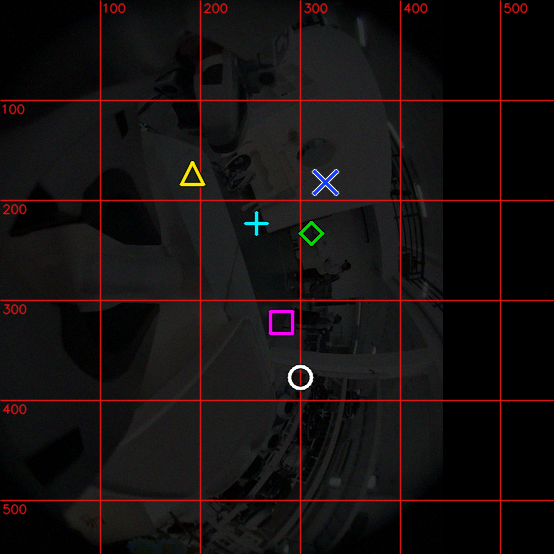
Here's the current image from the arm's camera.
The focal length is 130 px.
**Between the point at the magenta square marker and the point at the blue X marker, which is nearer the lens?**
point at the blue X marker

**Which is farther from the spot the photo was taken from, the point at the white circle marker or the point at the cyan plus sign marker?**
point at the white circle marker

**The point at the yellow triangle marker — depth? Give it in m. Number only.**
0.21

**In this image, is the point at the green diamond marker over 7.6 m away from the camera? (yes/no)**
no

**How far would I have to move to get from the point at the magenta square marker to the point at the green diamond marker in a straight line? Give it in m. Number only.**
3.19

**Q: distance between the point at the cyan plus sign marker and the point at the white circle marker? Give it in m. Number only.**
4.70

